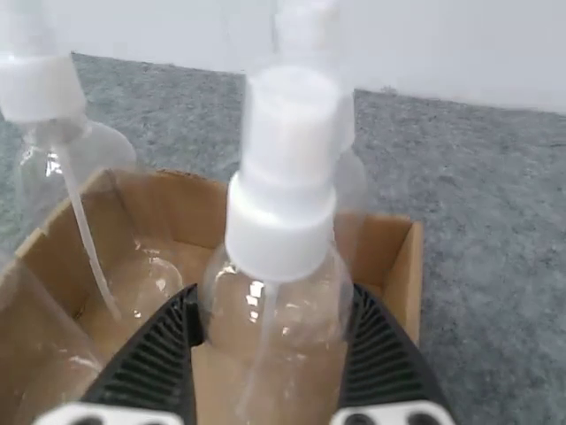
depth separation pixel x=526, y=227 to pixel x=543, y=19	5.3 centimetres
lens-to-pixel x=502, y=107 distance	34.4 centimetres
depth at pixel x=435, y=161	30.4 centimetres
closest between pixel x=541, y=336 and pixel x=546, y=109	pixel x=541, y=336
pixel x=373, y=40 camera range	35.9 centimetres
